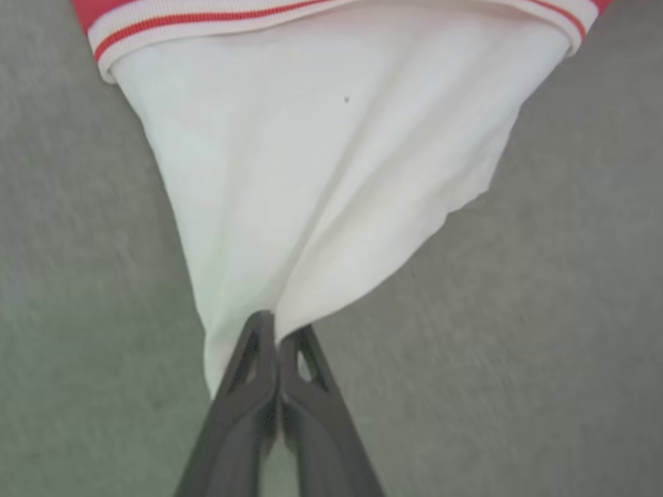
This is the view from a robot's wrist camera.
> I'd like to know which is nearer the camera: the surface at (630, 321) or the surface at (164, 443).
The surface at (164, 443).
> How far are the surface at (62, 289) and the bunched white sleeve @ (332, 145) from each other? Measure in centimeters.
10.2cm.
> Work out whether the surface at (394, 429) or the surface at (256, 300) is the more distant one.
The surface at (394, 429).
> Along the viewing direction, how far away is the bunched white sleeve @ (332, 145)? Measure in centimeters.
14.5cm.
